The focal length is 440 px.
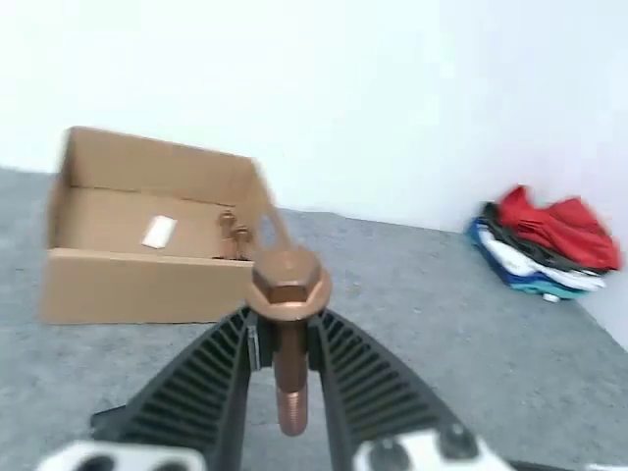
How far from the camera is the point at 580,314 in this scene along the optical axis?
666 mm

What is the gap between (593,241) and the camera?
0.67m

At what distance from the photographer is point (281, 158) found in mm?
540

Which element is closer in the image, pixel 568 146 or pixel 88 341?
pixel 88 341

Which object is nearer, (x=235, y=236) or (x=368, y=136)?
(x=235, y=236)

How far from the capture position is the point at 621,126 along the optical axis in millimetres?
682

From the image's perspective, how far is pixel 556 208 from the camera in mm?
738

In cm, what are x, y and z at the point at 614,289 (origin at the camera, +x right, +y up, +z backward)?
(45.0, -8.0, -66.0)

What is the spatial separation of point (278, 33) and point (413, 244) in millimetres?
339

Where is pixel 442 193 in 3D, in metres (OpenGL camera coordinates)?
(0.197, 0.064, -0.675)

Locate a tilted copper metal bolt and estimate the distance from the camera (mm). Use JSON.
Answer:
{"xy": [287, 328], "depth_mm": 118}

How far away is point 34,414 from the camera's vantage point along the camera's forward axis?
0.873ft

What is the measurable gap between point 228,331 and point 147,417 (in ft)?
0.12

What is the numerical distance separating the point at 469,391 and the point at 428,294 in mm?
138

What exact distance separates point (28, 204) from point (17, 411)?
0.21 m

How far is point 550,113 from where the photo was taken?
653mm

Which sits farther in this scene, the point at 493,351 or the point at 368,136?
the point at 368,136

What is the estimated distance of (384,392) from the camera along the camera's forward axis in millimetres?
90
